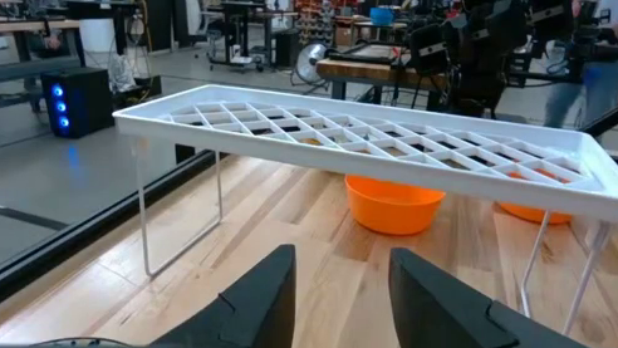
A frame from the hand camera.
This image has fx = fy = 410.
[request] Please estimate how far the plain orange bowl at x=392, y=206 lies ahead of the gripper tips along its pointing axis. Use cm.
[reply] Approx. 31.5 centimetres.
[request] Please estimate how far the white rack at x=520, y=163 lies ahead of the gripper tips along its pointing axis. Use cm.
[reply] Approx. 17.6 centimetres.
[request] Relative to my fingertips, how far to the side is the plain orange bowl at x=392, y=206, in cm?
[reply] Right by 7.4 centimetres.
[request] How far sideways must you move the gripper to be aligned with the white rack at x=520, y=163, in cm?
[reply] Right by 13.3 centimetres.
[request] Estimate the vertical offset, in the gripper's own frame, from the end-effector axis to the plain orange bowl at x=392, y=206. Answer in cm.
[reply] Down by 10.4 centimetres.
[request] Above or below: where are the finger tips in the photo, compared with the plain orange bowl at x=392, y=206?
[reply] Below.
